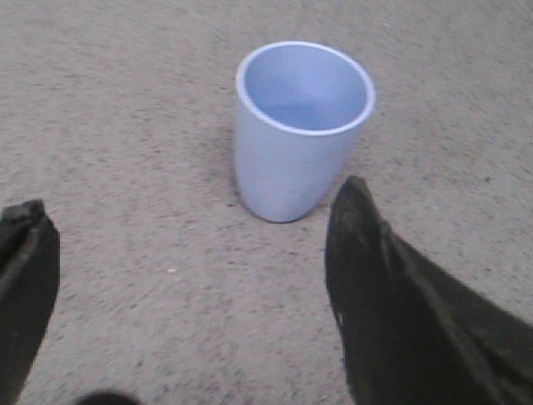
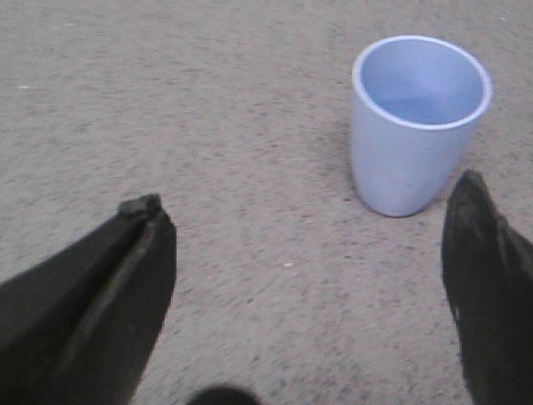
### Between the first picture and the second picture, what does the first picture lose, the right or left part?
left

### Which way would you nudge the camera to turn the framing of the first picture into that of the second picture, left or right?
left

